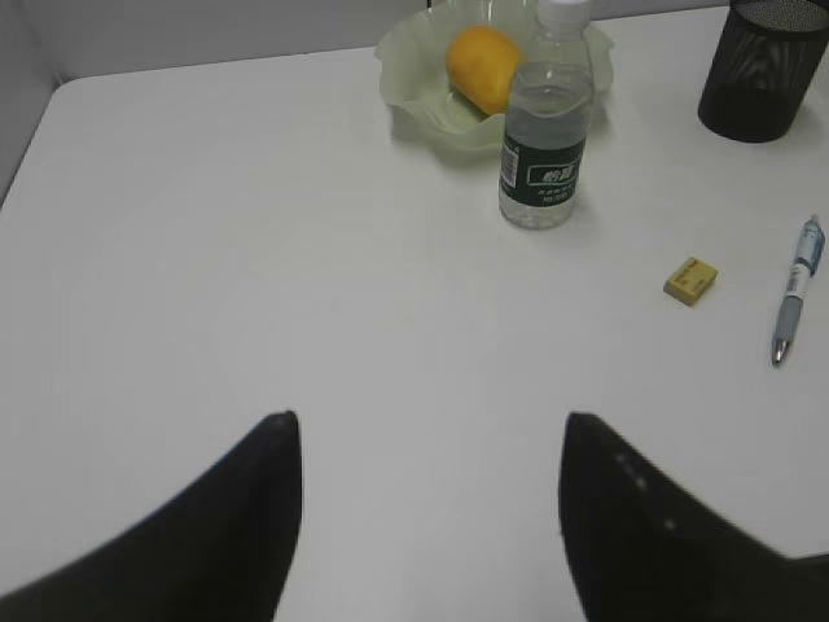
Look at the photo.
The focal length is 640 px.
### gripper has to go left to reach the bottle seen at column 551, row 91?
Nope.

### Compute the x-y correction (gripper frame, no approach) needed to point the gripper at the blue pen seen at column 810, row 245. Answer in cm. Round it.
28 cm to the right, then 6 cm down.

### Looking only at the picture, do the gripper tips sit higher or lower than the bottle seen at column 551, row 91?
Lower.

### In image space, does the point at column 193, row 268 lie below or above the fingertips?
Above.

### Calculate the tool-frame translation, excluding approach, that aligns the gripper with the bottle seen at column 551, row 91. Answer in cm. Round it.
8 cm to the right, then 5 cm up.

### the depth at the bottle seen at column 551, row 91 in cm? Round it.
41 cm.

